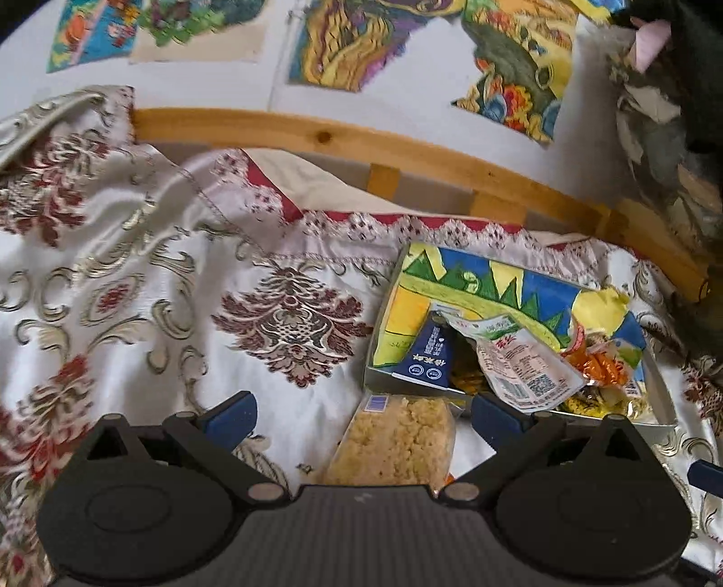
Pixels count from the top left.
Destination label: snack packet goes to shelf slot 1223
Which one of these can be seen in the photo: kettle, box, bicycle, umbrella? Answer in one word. Box
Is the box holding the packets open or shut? The box is open, with packets showing inside it.
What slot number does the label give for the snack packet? Slot 1223
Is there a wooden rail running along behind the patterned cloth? Yes, a wooden rail runs along behind the cloth.
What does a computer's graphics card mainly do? It produces the images that are shown on the screen.
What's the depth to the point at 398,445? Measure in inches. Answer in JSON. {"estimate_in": 8.3}
